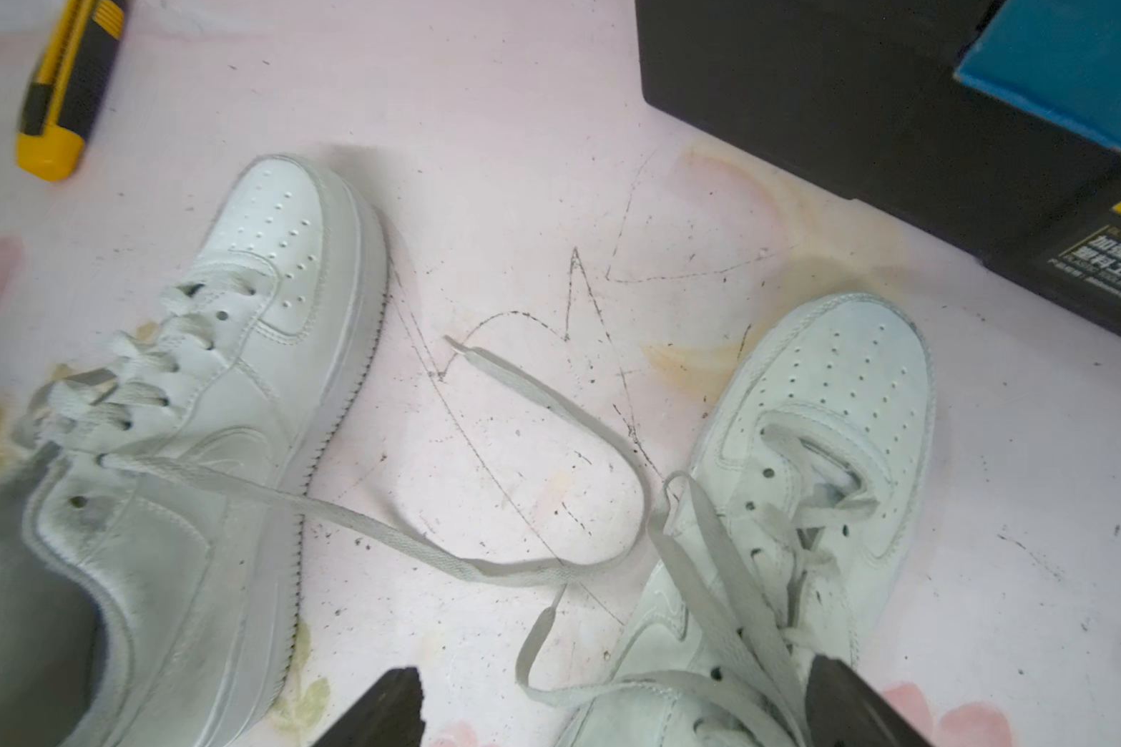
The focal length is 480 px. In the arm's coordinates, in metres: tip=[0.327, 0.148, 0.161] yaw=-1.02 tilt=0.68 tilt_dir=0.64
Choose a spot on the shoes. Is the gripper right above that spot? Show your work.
Shoes: pixel (228, 443)
Going straight down, the gripper lands at: (628, 612)
Offset right in the image: about -0.166 m
Offset up in the image: about 0.058 m
Image right, in the arm's axes = (cos(yaw), sin(yaw)) = (cos(-1.02), sin(-1.02)) = (0.523, -0.852)
Image up, in the arm's axes = (-sin(yaw), cos(yaw)) = (0.852, 0.523)
Move = offset right * image right + offset up * image up = -0.166 * (0.523, -0.852) + 0.058 * (0.852, 0.523) = (-0.037, 0.172) m
Target = tip + move = (0.327, 0.148) + (-0.037, 0.172) = (0.290, 0.320) m
Length of the move = sqrt((-0.037)^2 + 0.172^2) = 0.176 m
Lined up (within 0.02 m)? 0.176 >= 0.02, so no
